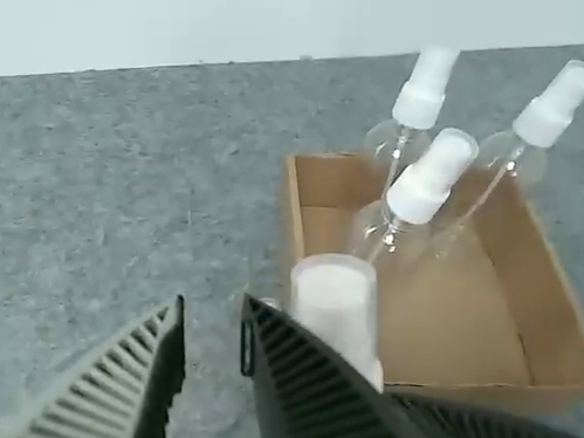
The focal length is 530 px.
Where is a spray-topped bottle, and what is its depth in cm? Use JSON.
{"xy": [514, 152], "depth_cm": 30.3}
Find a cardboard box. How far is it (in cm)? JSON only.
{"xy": [490, 329], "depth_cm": 33.8}
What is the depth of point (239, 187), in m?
0.40
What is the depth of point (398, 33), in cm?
51.8
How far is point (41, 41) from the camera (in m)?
0.44
